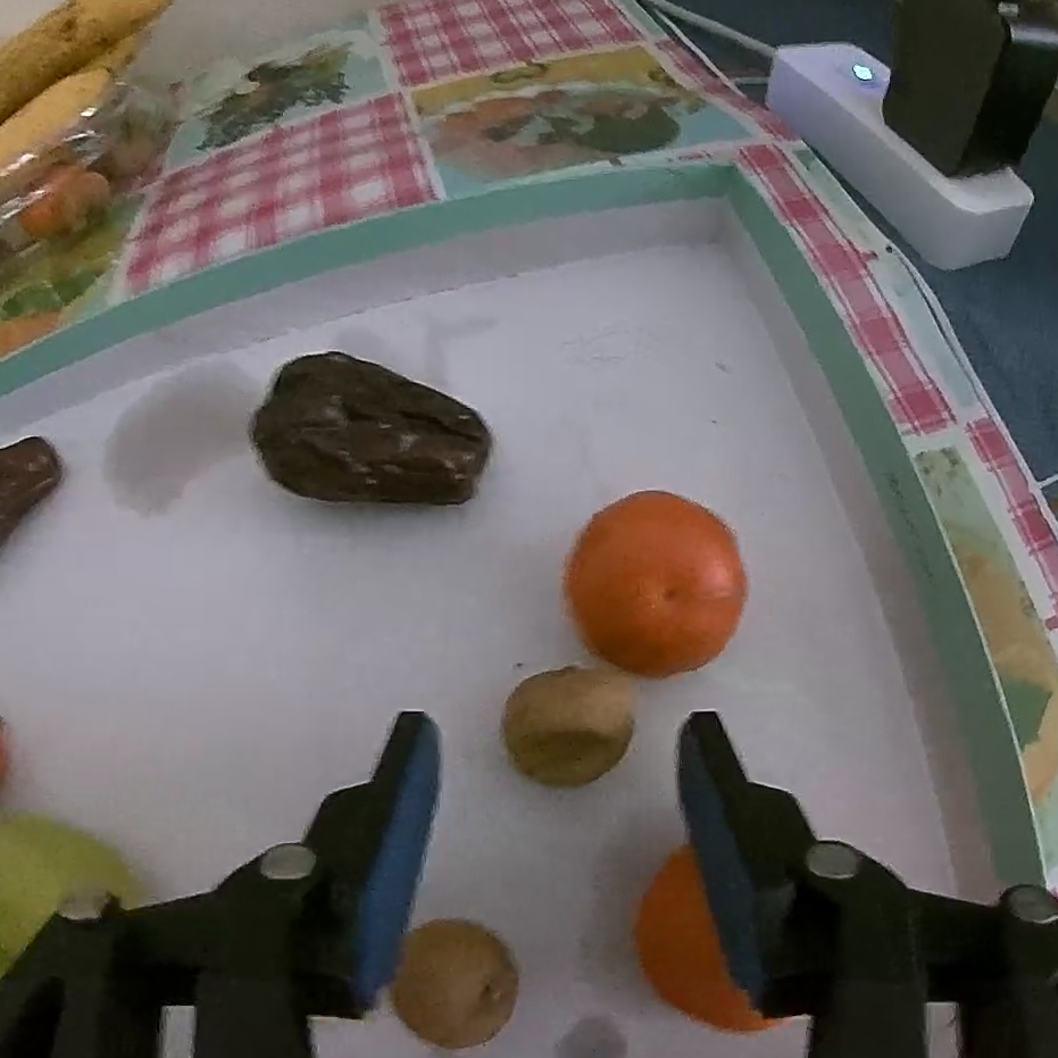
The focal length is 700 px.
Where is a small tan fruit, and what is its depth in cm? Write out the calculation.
Pixel: (565, 727)
Edges: (501, 726), (633, 726)
Size in pixels = 633 - 501 = 132 px
Actual size: about 2.5 cm
Distance from the camera = focal length * actual size / size in pixels = 700 * 2.5 / 132 = 13.3 cm
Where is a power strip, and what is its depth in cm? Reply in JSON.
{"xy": [824, 86], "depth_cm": 20.6}
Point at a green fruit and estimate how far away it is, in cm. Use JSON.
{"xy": [28, 866], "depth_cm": 10.4}
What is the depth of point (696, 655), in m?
0.13
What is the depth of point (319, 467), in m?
0.15
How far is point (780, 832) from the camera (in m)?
0.08
